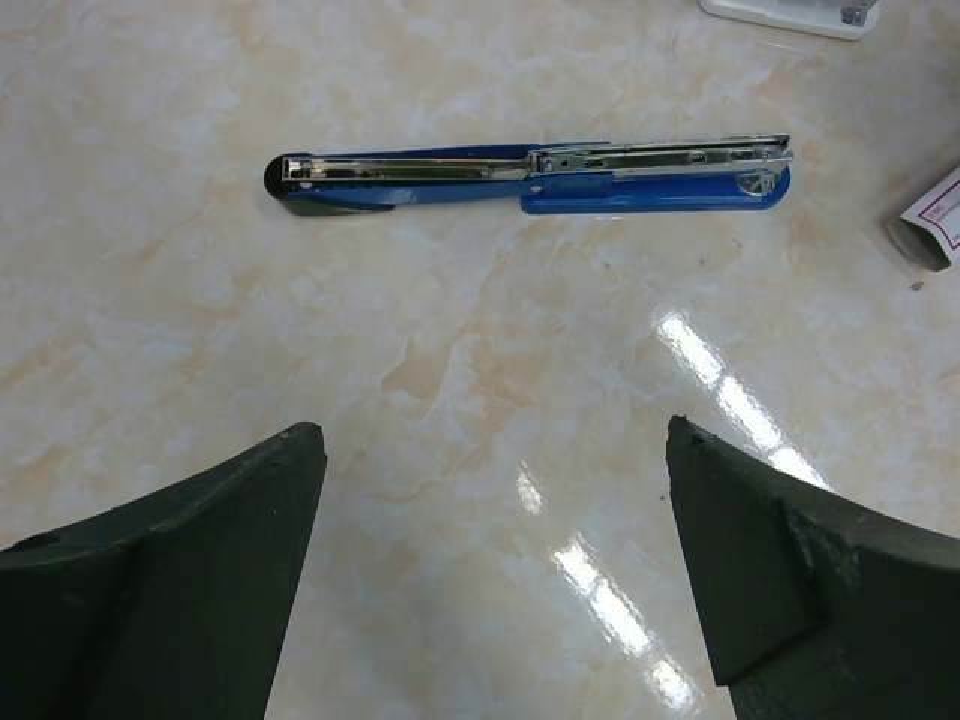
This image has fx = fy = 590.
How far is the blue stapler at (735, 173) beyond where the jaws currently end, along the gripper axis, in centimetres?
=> 20 cm.
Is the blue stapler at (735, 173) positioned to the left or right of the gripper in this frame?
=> Right.
